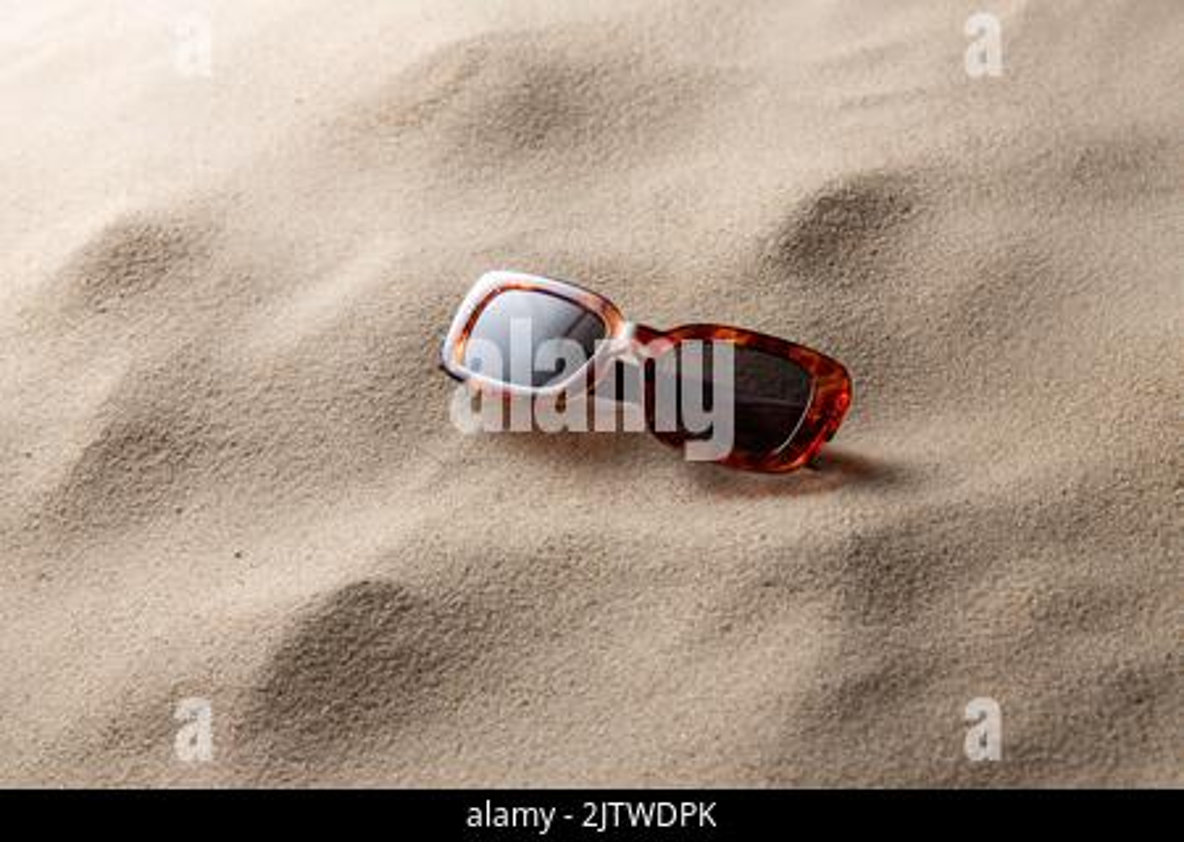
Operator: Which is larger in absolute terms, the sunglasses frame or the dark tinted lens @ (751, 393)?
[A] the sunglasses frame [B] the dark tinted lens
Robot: A
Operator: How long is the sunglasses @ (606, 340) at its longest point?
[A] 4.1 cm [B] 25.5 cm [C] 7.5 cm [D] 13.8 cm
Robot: D
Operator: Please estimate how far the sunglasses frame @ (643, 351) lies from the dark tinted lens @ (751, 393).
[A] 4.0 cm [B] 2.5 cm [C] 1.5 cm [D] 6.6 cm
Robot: A
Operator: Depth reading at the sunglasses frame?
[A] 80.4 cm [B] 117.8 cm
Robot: A
